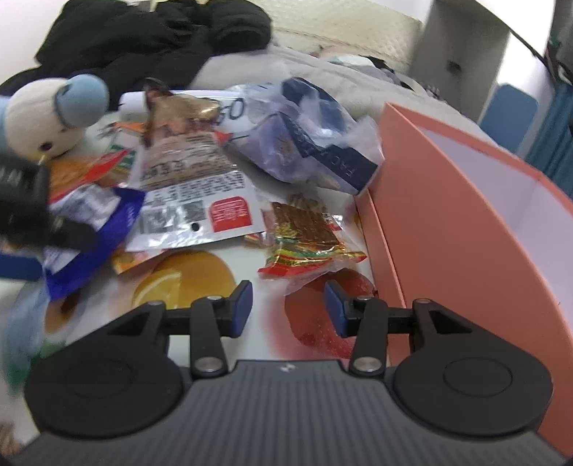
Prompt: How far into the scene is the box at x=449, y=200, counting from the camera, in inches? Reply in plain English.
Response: From the look of it, the box at x=449, y=200 is 5.2 inches from the camera.

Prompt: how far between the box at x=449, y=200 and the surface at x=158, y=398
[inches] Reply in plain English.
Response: Going straight from the box at x=449, y=200 to the surface at x=158, y=398 covers 6.2 inches.

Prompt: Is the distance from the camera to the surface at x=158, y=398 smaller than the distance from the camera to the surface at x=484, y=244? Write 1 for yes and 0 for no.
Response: 1

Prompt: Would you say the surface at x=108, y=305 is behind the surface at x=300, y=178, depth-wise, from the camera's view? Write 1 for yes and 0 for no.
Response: 0

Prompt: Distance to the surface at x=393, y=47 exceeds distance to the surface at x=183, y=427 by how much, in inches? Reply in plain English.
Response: The range offset of the surface at x=393, y=47 beyond the surface at x=183, y=427 is 53.5 inches.

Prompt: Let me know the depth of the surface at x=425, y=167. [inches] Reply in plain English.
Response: From the viewpoint of this photo, the surface at x=425, y=167 is 6.5 inches away.

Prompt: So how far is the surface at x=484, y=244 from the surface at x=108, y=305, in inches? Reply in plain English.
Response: The real-world distance between the surface at x=484, y=244 and the surface at x=108, y=305 is approximately 8.8 inches.

